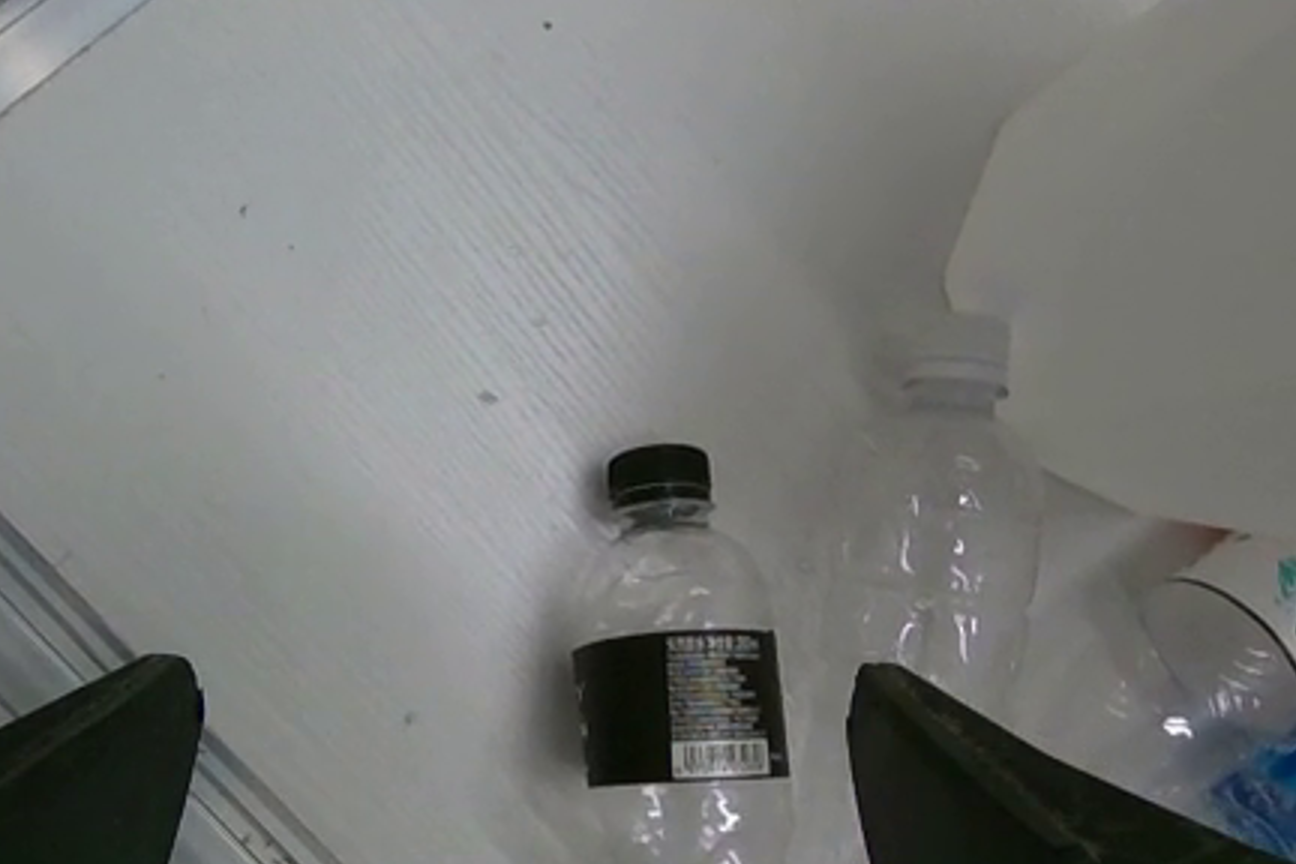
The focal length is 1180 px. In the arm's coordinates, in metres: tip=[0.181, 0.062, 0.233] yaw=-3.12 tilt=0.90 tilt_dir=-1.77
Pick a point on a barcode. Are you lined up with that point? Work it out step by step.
Barcode: at (697, 760)
Where the gripper would land, going straight down: (362, 597)
Offset right in the picture ≈ 0.085 m
Offset up in the picture ≈ -0.043 m
Picture right, in the arm's axes = (cos(yaw), sin(yaw)) = (cos(-3.12), sin(-3.12)) = (-1.000, -0.022)
Picture up, in the arm's axes = (-sin(yaw), cos(yaw)) = (0.022, -1.000)
Move = offset right × picture right + offset up × picture up = 0.085 × (-1.000, -0.022) + (-0.043) × (0.022, -1.000) = (-0.086, 0.041) m
Goal = tip + move = (0.181, 0.062) + (-0.086, 0.041) = (0.095, 0.103) m
Length of the move = √((-0.086)² + 0.041²) = 0.095 m
Lined up (within 0.02 m)? 0.095 ≥ 0.02, so no
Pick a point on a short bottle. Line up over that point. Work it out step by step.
Short bottle: at (679, 670)
Where the gripper would land, going straight down: (362, 597)
Offset right in the picture ≈ 0.082 m
Offset up in the picture ≈ -0.019 m
Picture right, in the arm's axes = (cos(yaw), sin(yaw)) = (cos(-3.12), sin(-3.12)) = (-1.000, -0.022)
Picture up, in the arm's axes = (-sin(yaw), cos(yaw)) = (0.022, -1.000)
Move = offset right × picture right + offset up × picture up = 0.082 × (-1.000, -0.022) + (-0.019) × (0.022, -1.000) = (-0.082, 0.017) m
Goal = tip + move = (0.181, 0.062) + (-0.082, 0.017) = (0.099, 0.079) m
Length of the move = √((-0.082)² + 0.017²) = 0.084 m
Lined up already (within 0.02 m)? 0.084 ≥ 0.02, so no
